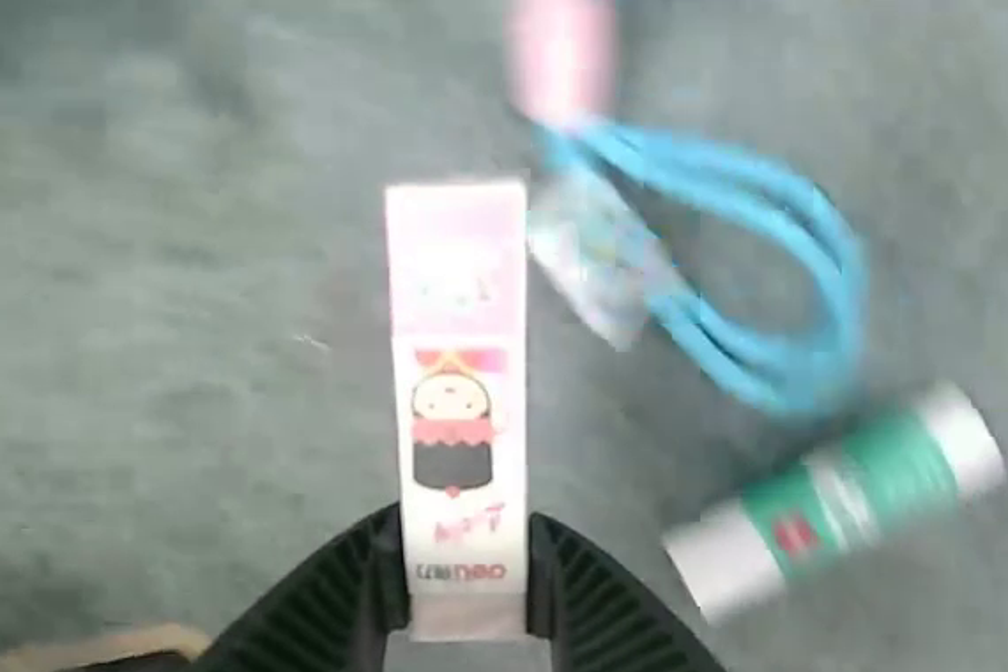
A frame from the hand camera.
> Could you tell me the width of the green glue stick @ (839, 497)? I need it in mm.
About 27 mm.
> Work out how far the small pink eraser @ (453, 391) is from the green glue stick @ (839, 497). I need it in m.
About 0.122 m.
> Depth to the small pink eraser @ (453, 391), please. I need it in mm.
About 113 mm.
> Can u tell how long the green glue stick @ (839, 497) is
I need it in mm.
About 83 mm.
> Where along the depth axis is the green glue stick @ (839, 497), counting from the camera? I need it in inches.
About 7.7 in.
